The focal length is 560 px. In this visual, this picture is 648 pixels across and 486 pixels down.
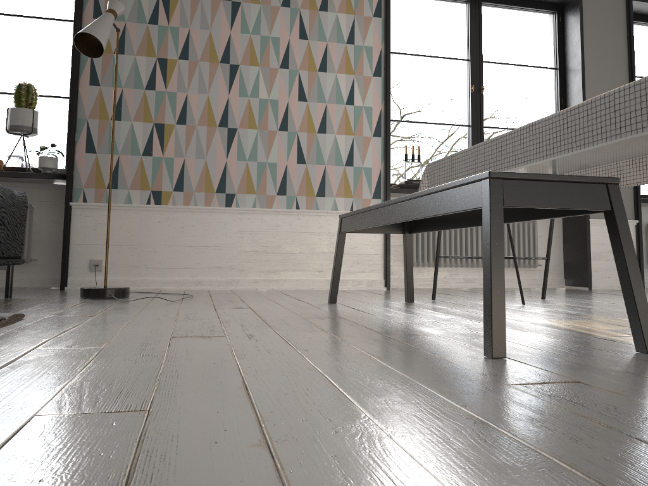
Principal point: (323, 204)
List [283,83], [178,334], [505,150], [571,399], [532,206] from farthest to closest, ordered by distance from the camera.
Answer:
[283,83] → [505,150] → [178,334] → [532,206] → [571,399]

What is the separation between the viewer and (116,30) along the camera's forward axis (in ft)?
10.7

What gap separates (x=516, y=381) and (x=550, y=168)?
2.27 meters

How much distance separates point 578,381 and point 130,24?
3.91 m

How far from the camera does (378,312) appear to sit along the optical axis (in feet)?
7.92

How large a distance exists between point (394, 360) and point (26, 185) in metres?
3.68

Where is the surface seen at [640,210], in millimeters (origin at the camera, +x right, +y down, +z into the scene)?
(2754, 49, 4869)

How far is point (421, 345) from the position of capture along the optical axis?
1.50 metres

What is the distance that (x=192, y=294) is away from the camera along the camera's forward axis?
3486 millimetres

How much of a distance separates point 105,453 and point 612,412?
2.39 ft

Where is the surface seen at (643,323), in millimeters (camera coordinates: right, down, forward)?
(809, 299, 1417)

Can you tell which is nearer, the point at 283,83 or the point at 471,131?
the point at 283,83

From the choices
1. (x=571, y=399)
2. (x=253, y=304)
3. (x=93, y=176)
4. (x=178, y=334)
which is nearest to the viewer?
(x=571, y=399)

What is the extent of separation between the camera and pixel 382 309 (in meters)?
2.60

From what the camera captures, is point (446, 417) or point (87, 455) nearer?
point (87, 455)

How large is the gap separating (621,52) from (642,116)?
391 centimetres

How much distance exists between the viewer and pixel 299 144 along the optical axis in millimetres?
4276

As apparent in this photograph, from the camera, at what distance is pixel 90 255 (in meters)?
3.87

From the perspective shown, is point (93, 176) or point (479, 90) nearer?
point (93, 176)

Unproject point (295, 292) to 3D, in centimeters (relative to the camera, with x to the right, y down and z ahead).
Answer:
(-19, 60, 384)

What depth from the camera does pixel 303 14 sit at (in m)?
4.38

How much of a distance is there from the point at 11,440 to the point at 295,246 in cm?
350

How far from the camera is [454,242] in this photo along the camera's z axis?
4.75m
